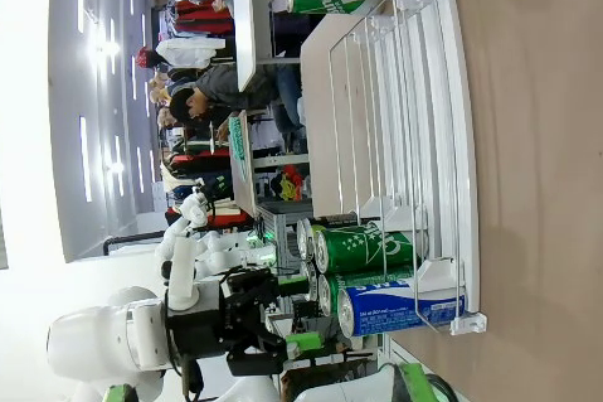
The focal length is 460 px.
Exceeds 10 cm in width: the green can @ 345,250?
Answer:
nope
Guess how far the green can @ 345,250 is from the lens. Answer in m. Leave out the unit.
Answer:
0.514
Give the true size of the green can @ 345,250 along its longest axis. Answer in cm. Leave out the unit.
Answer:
12.0
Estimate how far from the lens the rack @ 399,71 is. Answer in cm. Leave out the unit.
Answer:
54.8
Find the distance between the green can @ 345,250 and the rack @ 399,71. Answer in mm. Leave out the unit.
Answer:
254
